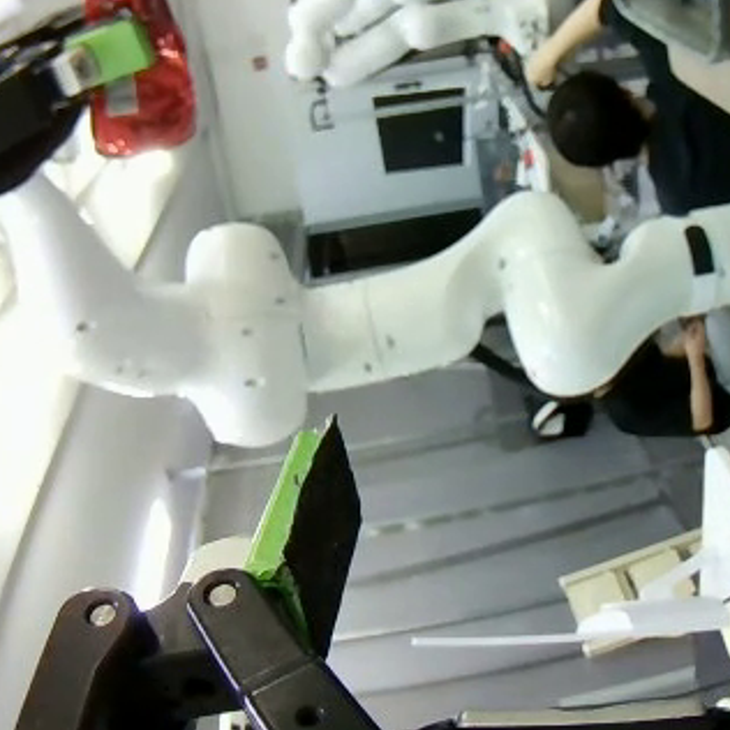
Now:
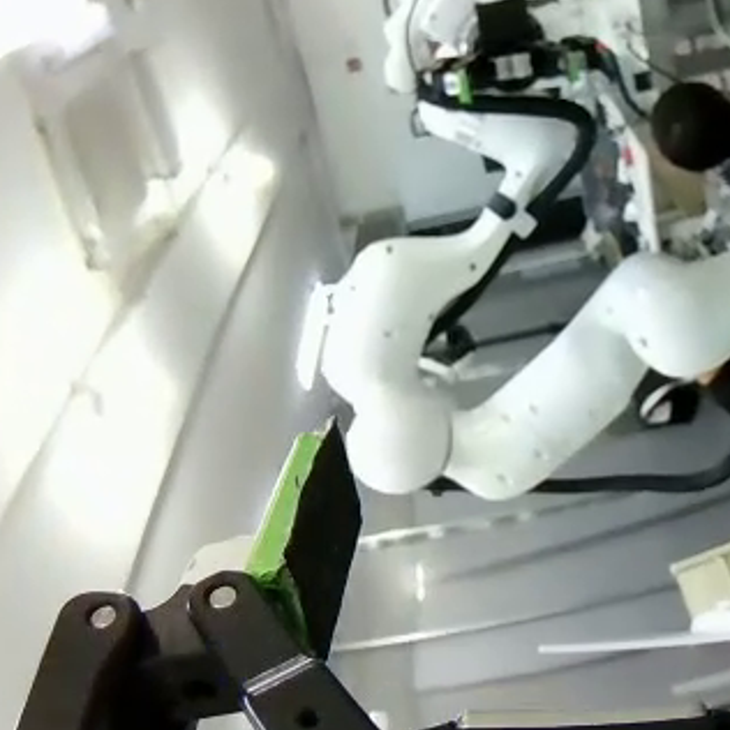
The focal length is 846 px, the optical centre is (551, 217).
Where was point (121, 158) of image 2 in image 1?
hidden
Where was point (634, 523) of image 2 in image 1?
[524, 536]
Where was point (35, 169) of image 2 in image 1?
out of view
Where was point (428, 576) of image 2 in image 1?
hidden
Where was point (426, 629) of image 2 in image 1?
hidden
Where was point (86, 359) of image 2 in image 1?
out of view
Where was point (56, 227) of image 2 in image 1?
out of view
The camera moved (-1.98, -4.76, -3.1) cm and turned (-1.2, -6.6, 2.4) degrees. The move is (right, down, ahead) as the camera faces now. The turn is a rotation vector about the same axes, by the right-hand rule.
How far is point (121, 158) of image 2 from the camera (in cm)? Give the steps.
Match in image 1: hidden, so can't triangulate
Depth ~ 285.4 cm
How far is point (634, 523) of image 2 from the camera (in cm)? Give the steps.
Match in image 1: (524, 536)
Lens distortion: too large to triangulate
Depth ~ 379.7 cm
